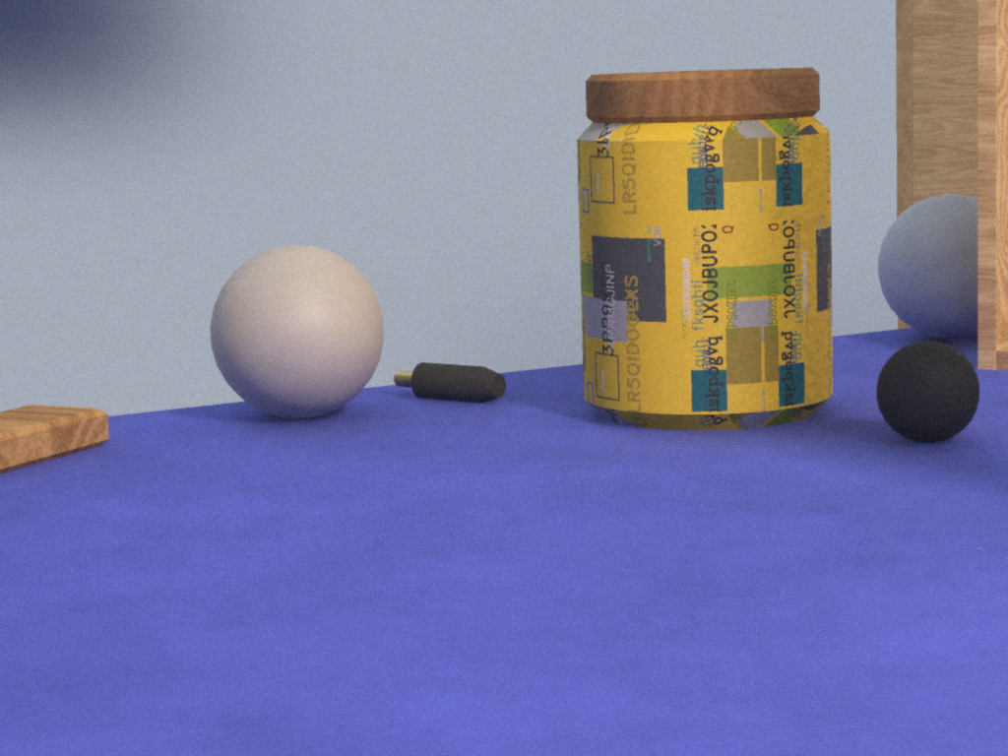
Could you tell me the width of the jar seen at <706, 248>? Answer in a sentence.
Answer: To grasp the jar seen at <706, 248>, the gripper must open about 7.8 cm.
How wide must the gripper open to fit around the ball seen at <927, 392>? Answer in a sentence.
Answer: The ball seen at <927, 392> has a width of 2.9 cm.
